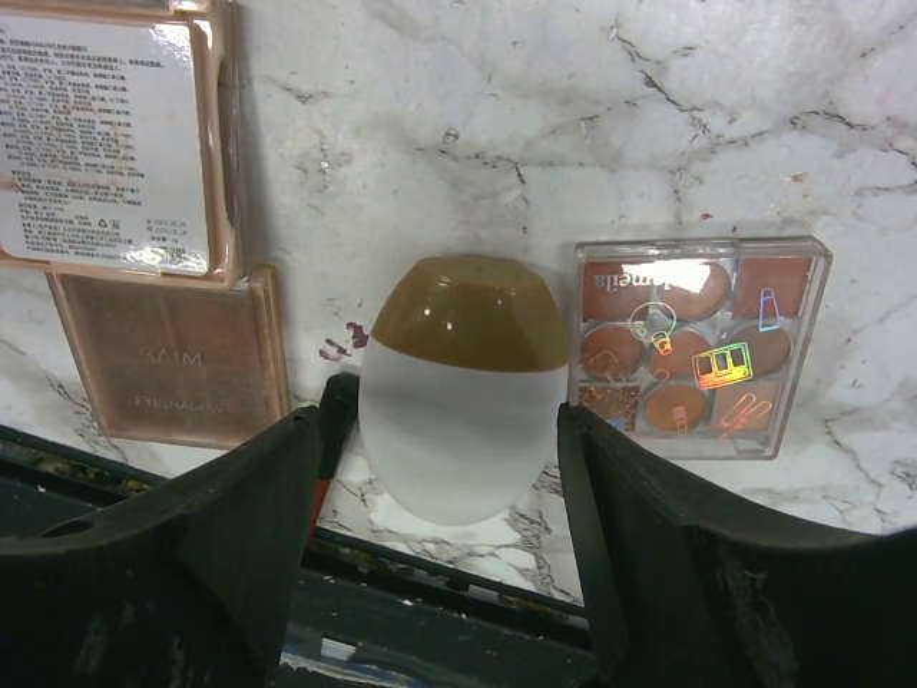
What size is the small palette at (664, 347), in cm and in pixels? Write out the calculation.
Physical size ≈ 6.4 cm
Opposite edges: (578, 347), (805, 347)
Apparent size = 805 − 578 = 227 px
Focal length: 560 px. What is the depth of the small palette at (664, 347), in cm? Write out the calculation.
Depth = focal length × physical size ÷ apparent size = 560 × 6.4 ÷ 227 = 15.8 cm
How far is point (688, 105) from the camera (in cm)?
13.8
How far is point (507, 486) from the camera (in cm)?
17.5
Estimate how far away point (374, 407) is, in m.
0.166
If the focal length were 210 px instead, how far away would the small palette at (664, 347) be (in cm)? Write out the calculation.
Depth = focal length × physical size ÷ apparent size = 210 × 6.4 ÷ 227 = 5.9 cm
